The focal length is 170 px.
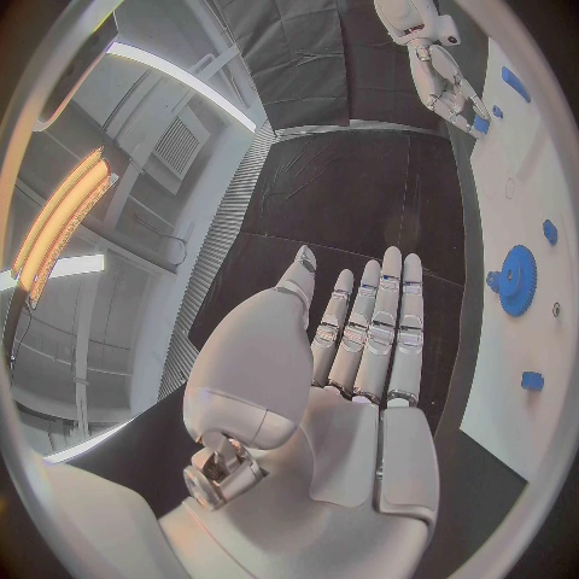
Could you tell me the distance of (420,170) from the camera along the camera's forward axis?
609 millimetres

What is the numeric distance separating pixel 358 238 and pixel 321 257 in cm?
18.8

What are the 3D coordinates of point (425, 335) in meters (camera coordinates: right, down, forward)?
(0.483, 0.127, 0.469)

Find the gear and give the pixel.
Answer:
[519, 279]

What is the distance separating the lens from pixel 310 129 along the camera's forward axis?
1048 millimetres

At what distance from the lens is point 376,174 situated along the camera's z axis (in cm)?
72.2

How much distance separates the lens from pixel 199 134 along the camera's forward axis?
150.9cm

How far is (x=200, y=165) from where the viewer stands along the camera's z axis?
1.712 m

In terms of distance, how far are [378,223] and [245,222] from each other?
837 millimetres

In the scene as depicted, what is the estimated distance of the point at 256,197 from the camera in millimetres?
1097

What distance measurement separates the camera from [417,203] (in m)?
0.585

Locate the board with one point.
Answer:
[530,180]

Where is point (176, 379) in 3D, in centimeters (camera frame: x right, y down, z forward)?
(-93.3, 56.8, 107.0)

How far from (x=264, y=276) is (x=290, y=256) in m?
0.164

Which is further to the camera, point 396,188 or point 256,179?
point 256,179

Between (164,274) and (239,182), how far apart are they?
1164mm

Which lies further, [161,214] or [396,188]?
[161,214]

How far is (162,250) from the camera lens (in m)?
1.607

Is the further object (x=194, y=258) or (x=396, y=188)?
(x=194, y=258)
